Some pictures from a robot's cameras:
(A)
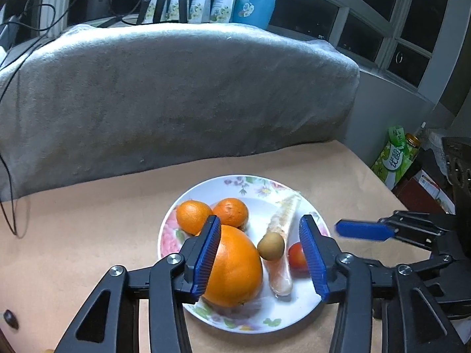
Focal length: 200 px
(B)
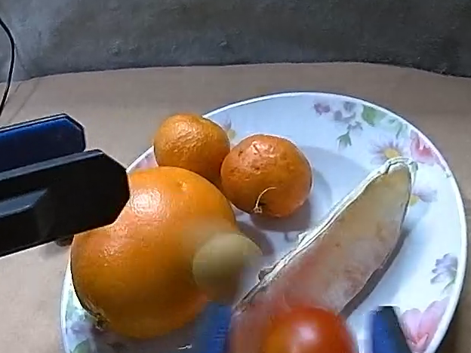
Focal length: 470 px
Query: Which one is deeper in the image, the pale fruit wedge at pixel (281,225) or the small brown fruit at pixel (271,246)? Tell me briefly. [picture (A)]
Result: The pale fruit wedge is the farther one.
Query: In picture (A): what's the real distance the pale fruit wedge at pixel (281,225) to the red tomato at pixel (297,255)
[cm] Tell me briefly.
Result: I'd say 3.5cm.
